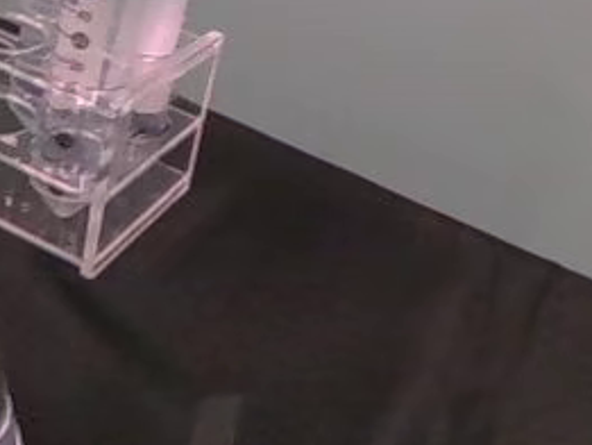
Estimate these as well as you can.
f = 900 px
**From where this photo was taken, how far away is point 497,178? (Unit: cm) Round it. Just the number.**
73

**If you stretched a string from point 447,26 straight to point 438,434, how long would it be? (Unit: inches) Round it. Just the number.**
17

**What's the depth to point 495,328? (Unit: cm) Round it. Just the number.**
37

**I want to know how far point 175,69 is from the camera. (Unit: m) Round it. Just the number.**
0.32

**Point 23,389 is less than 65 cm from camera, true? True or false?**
True.

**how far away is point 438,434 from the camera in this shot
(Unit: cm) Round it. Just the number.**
33

